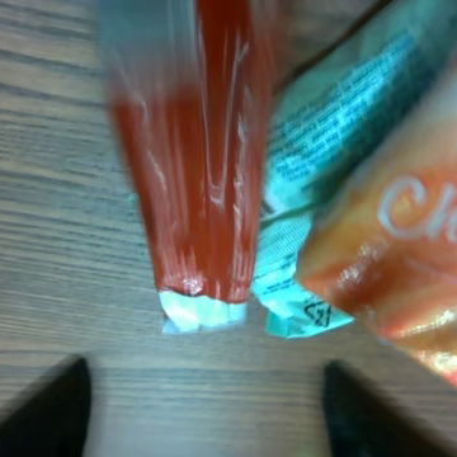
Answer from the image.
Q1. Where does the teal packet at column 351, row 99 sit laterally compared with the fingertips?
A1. Probably 3.1 cm right.

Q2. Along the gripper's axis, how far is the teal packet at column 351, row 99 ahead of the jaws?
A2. That'd be 2.3 cm.

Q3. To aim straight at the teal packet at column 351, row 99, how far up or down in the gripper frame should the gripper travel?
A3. Around 5.9 cm up, I think.

